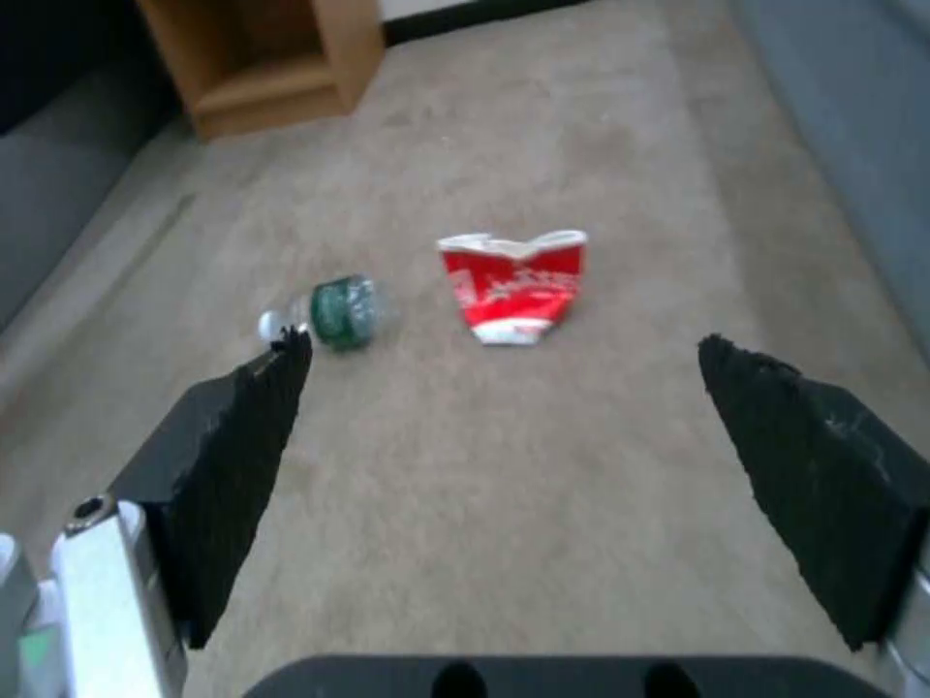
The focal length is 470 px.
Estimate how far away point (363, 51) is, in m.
1.132
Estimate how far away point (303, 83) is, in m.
1.038
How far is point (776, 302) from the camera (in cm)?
49.3
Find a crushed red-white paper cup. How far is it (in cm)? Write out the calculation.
Location: (514, 287)
Edge pixels: (454, 290), (579, 286)
Span in the image = sqrt((579 - 454)^2 + (290 - 286)^2) = 125 px
True span: about 14.5 cm
Depth = focal length * true span / span in the image = 470 * 14.5 / 125 = 54.5 cm
